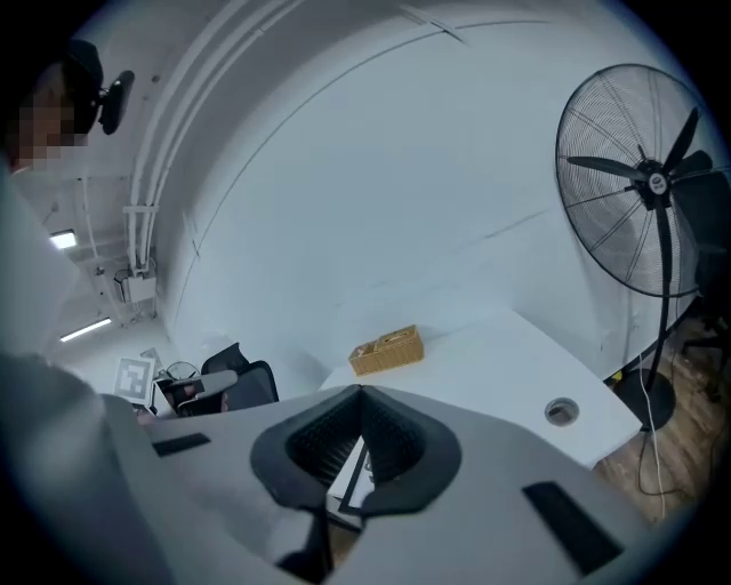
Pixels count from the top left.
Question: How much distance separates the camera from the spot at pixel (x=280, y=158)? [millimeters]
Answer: Its depth is about 718 millimeters.

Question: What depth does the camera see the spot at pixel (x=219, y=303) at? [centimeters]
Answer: I'd estimate 123.9 centimeters.

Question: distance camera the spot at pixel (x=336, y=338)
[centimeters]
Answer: About 87.3 centimeters.

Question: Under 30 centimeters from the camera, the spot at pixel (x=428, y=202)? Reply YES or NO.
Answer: NO.

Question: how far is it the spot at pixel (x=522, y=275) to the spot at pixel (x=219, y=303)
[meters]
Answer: Best guess: 1.999 meters.

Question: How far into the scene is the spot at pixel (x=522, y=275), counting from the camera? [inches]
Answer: 20.4 inches, roughly.

